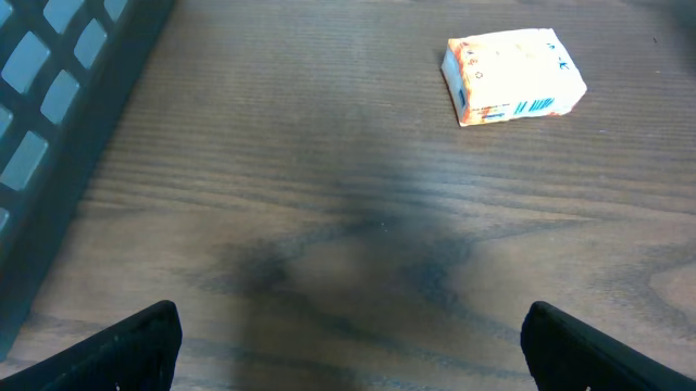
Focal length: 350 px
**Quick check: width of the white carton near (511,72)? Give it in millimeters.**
roughly 76 millimeters

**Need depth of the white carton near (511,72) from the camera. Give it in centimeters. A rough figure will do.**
roughly 21 centimeters

